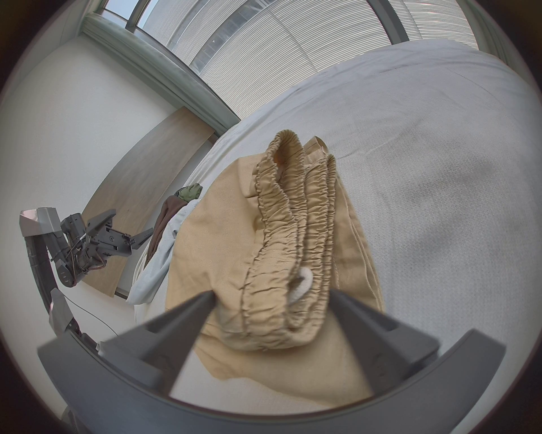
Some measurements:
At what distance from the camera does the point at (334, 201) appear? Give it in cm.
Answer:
11.0 cm.
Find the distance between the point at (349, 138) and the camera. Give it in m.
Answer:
0.155 m.
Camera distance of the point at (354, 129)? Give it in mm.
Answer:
157 mm.
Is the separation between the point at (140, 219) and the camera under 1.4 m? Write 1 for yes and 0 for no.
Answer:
1
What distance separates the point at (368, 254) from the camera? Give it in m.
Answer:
0.086 m.
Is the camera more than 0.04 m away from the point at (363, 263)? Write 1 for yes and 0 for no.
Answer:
1
